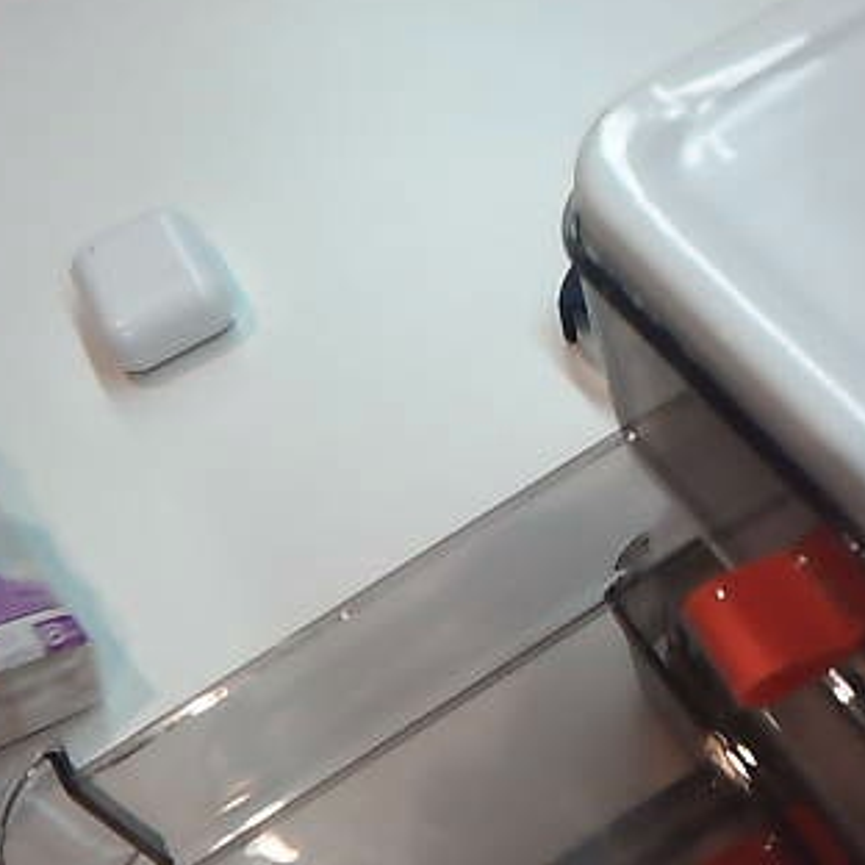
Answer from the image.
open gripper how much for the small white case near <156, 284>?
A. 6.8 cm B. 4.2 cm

B

